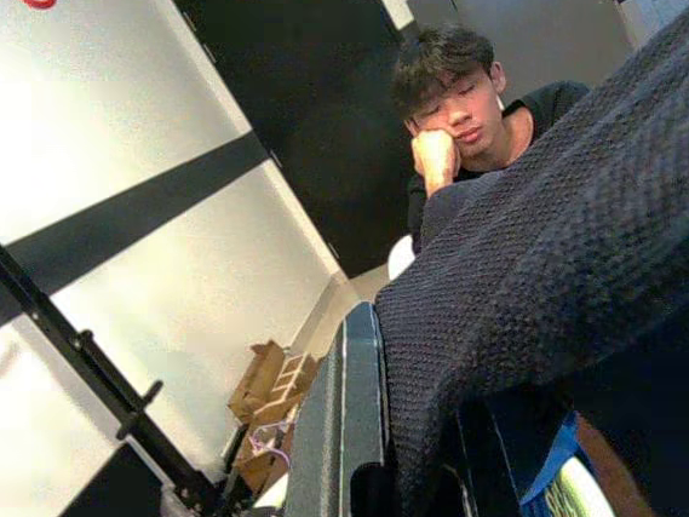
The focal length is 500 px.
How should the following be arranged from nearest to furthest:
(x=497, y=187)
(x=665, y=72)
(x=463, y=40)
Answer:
(x=665, y=72)
(x=497, y=187)
(x=463, y=40)

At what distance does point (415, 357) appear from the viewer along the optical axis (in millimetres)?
72

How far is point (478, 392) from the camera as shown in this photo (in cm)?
6.4

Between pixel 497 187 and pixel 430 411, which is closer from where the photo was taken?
pixel 430 411

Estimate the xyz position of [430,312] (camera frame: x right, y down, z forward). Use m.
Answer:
(0.013, 0.008, 0.075)

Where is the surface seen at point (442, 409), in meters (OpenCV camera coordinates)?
(0.013, 0.020, 0.065)

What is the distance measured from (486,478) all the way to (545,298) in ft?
0.086

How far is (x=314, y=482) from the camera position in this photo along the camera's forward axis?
0.214ft

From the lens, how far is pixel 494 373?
0.062 meters

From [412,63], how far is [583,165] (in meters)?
0.952

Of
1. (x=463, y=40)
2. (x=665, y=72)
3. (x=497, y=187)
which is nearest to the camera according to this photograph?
(x=665, y=72)

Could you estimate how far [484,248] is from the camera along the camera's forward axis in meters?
0.071

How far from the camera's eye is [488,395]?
64 mm

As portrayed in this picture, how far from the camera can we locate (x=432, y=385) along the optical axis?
67mm

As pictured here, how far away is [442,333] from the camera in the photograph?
0.230 feet

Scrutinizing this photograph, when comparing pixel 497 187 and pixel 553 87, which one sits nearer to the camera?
pixel 497 187

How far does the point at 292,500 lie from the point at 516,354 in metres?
0.038

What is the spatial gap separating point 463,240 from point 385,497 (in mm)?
44

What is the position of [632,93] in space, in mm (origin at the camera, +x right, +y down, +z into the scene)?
(40, -23, 68)

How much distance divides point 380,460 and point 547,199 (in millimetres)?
41

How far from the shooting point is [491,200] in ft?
0.292

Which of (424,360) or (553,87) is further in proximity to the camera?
(553,87)

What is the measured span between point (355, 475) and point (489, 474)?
19 mm
